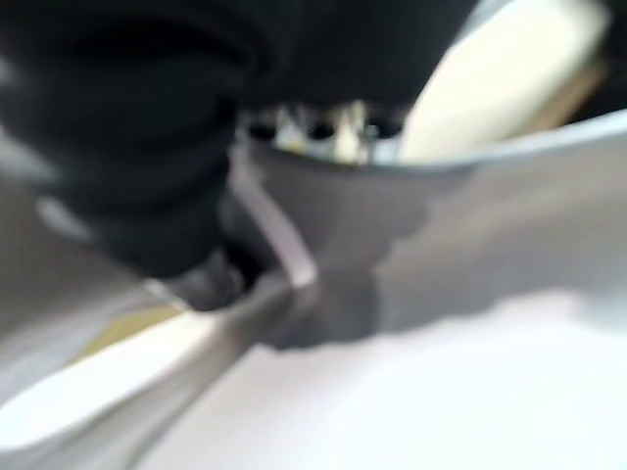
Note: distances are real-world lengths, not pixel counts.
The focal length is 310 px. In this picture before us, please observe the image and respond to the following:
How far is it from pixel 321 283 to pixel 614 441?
0.086m

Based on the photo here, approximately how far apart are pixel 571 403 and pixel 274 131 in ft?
0.409

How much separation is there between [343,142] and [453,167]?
0.053 m

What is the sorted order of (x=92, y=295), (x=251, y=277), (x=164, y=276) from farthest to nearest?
1. (x=251, y=277)
2. (x=92, y=295)
3. (x=164, y=276)

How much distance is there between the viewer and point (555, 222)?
0.101 metres

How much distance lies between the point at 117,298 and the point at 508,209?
135mm

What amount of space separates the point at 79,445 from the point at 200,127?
0.379 ft

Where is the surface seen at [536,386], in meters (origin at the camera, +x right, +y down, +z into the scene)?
(0.058, 0.034, 0.076)

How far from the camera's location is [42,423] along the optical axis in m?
0.116

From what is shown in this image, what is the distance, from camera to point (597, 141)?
0.310 ft

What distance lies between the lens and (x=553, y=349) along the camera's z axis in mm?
83

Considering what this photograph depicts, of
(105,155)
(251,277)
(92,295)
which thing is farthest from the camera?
(251,277)

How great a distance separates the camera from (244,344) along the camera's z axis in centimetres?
11.2

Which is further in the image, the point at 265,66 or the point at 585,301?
the point at 585,301

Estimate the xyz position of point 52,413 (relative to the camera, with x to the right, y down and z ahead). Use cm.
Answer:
(-9.6, 6.4, 11.8)

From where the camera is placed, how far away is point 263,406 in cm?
9.2

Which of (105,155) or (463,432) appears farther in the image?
(463,432)

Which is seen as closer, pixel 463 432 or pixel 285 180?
pixel 463 432

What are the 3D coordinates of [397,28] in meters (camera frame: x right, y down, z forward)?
(0.021, -0.048, 0.067)

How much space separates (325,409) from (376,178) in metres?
0.075

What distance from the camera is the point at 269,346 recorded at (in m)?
0.109

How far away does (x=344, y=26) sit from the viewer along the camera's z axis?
0.064 metres

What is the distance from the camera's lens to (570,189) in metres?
0.099
